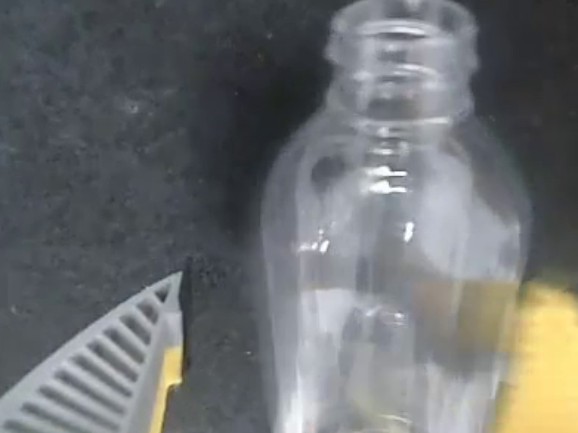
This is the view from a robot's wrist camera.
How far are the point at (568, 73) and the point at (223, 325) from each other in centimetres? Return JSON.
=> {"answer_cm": 8.8}
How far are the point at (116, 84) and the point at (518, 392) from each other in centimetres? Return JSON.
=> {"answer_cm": 8.1}
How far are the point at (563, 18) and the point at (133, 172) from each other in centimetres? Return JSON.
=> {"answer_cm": 8.0}
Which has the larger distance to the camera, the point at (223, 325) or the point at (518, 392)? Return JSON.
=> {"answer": "point at (223, 325)"}
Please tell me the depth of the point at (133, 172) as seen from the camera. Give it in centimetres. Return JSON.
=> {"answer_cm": 12.5}
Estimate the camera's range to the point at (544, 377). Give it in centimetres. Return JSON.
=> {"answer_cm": 10.5}
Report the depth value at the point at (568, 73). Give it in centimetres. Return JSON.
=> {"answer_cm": 12.1}
